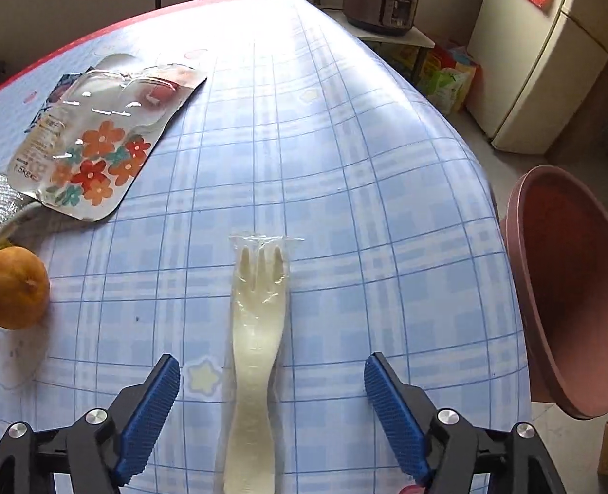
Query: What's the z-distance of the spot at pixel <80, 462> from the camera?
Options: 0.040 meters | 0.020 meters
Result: 0.040 meters
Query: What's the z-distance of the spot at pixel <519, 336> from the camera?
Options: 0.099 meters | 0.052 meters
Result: 0.099 meters
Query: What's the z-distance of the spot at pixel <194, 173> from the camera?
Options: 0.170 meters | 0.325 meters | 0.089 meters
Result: 0.170 meters
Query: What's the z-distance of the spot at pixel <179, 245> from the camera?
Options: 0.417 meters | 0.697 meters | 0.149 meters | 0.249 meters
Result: 0.149 meters
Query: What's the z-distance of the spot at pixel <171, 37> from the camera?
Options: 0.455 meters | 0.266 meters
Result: 0.266 meters
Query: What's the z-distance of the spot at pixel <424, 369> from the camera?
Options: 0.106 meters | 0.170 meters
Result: 0.106 meters
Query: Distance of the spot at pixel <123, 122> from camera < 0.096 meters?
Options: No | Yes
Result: No
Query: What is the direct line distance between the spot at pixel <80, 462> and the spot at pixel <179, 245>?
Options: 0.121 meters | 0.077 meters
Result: 0.121 meters
